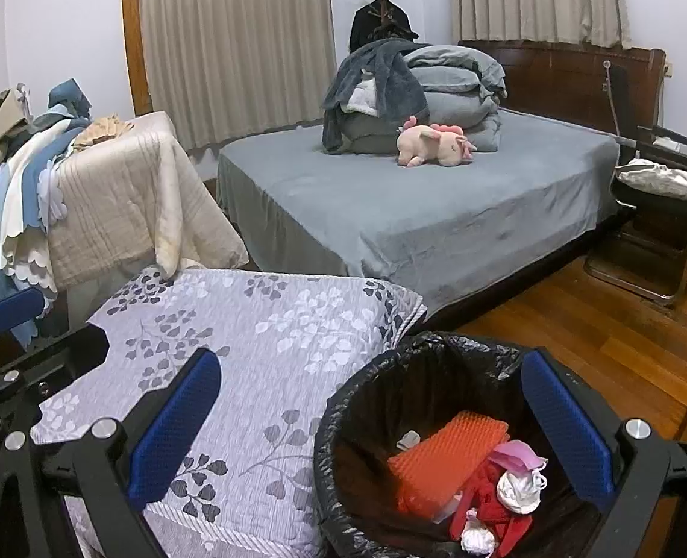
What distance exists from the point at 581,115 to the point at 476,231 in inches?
63.30

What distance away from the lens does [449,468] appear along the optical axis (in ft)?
1.273

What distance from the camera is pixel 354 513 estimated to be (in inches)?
11.42

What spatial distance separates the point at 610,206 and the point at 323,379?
1.655 m

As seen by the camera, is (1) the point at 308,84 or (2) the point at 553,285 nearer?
(2) the point at 553,285

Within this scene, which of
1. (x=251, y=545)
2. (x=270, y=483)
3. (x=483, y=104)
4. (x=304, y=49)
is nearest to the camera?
(x=251, y=545)

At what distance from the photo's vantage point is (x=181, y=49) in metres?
2.025

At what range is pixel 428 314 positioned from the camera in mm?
1067

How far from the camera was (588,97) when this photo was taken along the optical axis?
173.0 centimetres

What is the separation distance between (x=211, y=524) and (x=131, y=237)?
2.174ft

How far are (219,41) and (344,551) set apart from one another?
2.803 metres

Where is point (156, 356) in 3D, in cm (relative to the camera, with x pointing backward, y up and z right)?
(-54.2, -13.0, -30.6)

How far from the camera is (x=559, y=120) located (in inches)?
78.12

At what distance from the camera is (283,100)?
2.577 m

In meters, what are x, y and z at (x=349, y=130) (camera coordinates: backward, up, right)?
(-1.613, 0.683, 0.023)

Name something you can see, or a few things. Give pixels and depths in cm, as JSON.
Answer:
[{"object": "loose liner", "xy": [431, 356], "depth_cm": 45.8}, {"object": "trash", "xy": [466, 481], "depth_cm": 38.4}]

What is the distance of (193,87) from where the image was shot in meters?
2.211

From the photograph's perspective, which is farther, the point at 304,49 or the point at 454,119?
the point at 304,49
